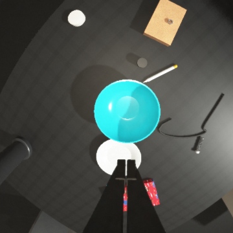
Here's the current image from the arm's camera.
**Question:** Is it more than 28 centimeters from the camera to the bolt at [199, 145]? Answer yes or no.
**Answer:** yes

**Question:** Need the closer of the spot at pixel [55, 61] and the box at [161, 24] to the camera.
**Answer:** box at [161, 24]

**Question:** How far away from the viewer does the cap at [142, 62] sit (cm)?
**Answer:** 40.0

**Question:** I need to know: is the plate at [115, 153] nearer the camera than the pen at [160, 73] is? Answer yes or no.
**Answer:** no

